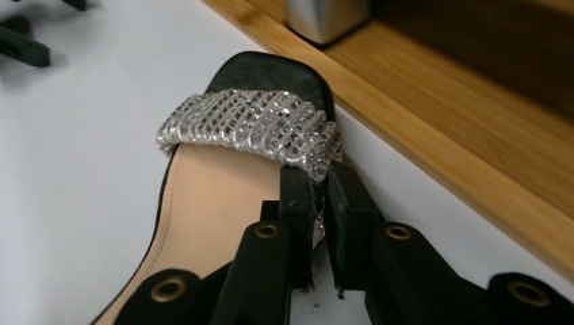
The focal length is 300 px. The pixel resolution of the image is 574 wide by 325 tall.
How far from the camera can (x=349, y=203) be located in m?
0.074

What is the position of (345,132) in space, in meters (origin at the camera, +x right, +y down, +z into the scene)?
(0.036, -0.018, 0.178)

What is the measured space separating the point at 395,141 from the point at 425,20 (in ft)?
0.370

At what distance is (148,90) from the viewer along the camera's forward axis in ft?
0.729

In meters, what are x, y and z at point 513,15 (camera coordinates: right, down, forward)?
(0.158, -0.102, 0.203)

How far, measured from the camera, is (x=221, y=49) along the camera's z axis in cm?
23.3

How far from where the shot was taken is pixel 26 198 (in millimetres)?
189

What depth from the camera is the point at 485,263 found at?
0.132 metres

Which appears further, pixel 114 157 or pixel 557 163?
pixel 114 157

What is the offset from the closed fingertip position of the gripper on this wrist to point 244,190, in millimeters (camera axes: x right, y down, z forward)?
(-26, 5, 11)

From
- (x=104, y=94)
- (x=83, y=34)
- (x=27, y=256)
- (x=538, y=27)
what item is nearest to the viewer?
(x=27, y=256)

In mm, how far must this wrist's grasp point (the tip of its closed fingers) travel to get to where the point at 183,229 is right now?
54

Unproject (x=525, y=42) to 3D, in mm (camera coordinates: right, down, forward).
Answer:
(155, -77, 189)

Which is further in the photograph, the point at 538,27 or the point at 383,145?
the point at 538,27

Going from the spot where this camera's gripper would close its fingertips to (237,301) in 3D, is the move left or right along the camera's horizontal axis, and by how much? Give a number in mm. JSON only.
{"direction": "left", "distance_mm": 17}

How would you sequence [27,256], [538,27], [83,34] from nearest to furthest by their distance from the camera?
[27,256]
[538,27]
[83,34]

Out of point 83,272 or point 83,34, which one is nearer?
point 83,272

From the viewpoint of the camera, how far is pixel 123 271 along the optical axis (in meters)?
0.154

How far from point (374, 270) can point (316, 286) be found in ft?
0.230

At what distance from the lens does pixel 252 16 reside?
23.6 centimetres

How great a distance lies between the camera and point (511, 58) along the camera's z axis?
0.185m

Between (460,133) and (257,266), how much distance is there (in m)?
0.152

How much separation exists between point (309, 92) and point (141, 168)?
121 mm

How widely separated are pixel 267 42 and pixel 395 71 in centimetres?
9.5

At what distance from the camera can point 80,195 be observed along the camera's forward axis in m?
0.183

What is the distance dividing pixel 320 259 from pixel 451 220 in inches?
2.72

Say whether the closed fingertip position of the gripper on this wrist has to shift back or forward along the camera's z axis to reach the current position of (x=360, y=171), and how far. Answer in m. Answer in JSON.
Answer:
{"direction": "forward", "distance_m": 0.051}
